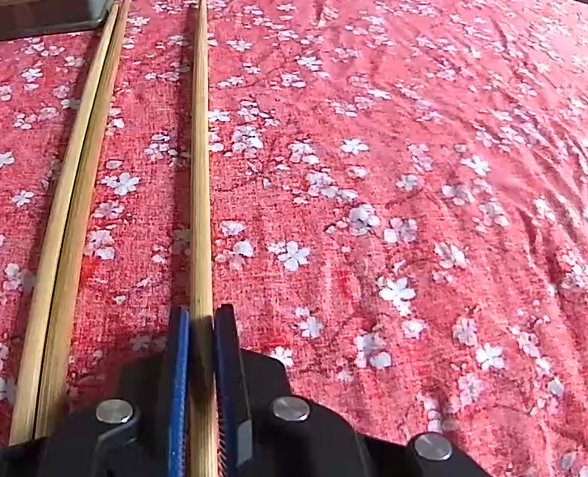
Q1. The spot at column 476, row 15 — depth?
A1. 11.7 inches

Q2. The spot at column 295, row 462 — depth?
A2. 2.7 inches

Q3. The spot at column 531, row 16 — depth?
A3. 12.7 inches

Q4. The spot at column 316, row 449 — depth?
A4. 2.6 inches

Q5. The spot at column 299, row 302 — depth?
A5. 5.6 inches

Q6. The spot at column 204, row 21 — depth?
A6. 9.4 inches

